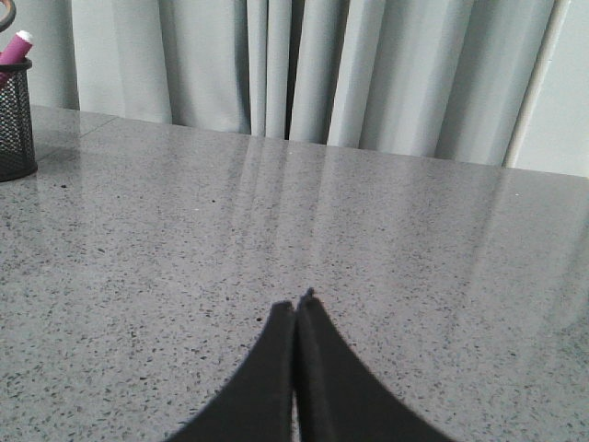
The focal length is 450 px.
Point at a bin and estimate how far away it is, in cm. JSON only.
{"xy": [16, 120], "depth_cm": 39.3}
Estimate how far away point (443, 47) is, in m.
0.615
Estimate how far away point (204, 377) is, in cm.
21.7
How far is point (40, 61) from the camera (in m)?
0.629
